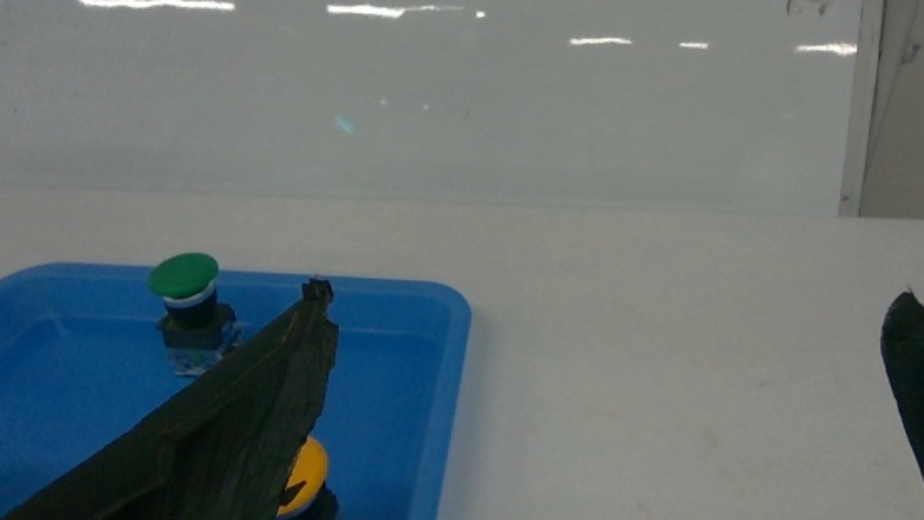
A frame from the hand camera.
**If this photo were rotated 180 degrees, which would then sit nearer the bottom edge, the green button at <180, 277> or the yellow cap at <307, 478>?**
The green button

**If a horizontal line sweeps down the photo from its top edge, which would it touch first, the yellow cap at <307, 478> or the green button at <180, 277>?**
The green button

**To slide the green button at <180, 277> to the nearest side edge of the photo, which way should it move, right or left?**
Left

